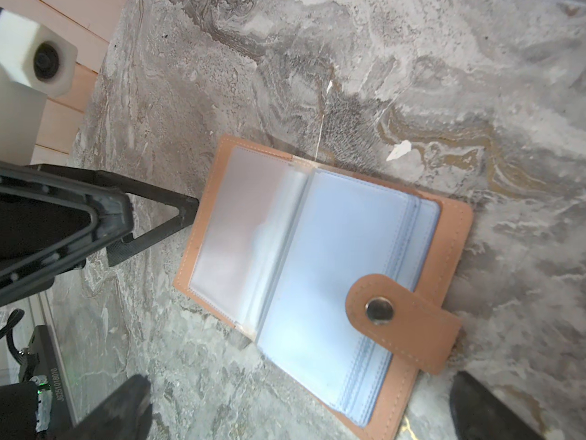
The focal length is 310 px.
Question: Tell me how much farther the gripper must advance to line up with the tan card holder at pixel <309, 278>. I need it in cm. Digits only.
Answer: 6.2

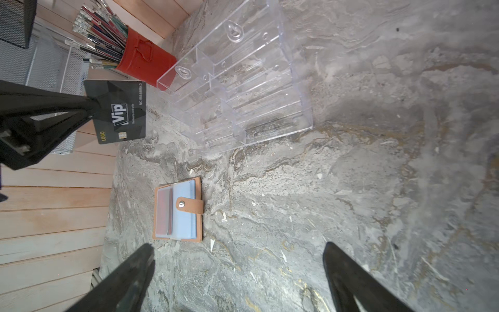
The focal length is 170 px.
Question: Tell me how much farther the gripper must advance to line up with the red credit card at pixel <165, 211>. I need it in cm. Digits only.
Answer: 21.7

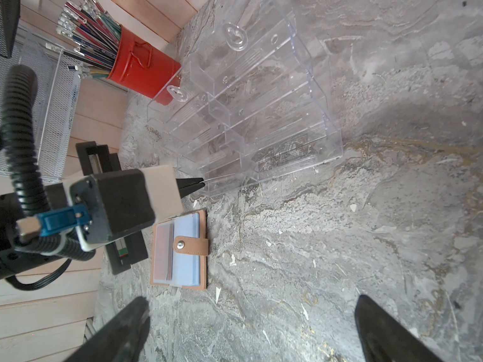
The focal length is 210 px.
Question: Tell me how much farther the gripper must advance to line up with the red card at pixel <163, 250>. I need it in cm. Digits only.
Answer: 22.0

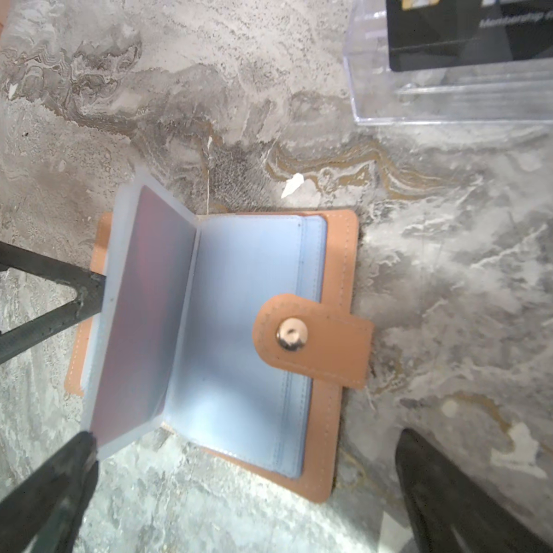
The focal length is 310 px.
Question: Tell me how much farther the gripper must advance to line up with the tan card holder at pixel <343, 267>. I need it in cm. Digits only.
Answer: 4.7

